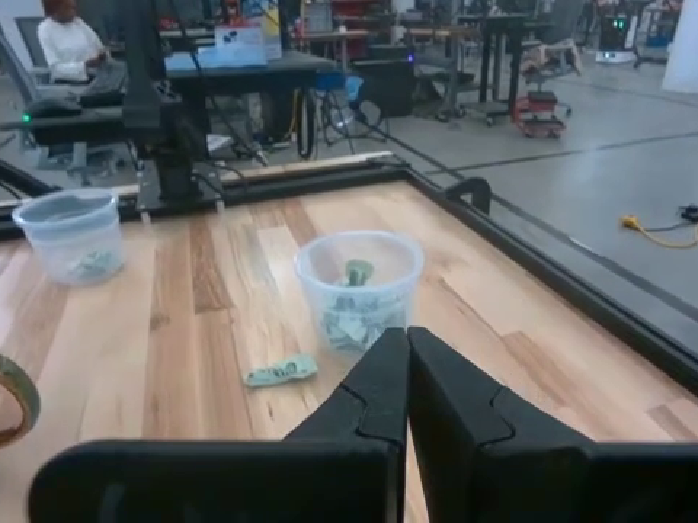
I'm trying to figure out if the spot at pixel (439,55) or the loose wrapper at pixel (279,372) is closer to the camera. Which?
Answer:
The loose wrapper at pixel (279,372)
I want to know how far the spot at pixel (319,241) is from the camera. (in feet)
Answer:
1.4 feet
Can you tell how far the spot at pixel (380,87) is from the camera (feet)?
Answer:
14.6 feet
